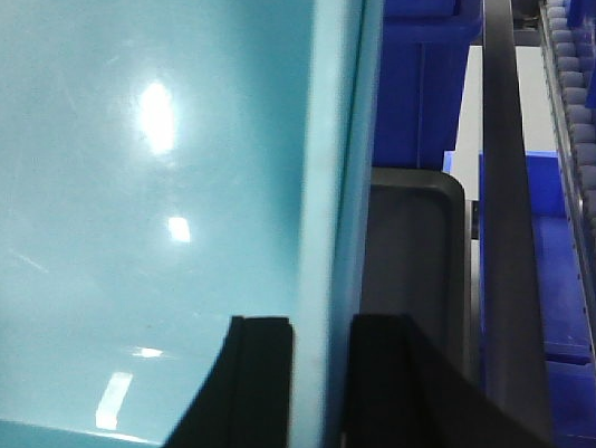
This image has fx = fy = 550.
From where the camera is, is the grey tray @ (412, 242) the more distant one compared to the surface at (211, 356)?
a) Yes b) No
a
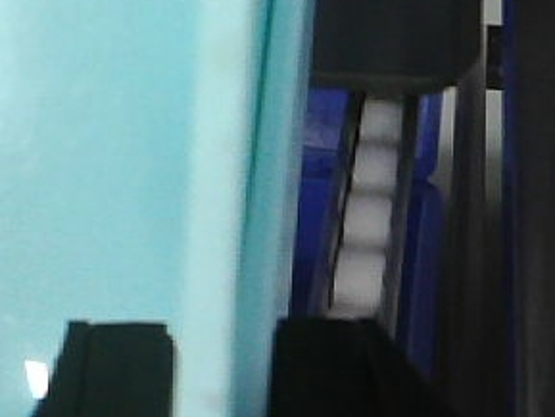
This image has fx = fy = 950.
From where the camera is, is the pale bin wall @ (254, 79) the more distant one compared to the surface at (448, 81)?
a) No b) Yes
a
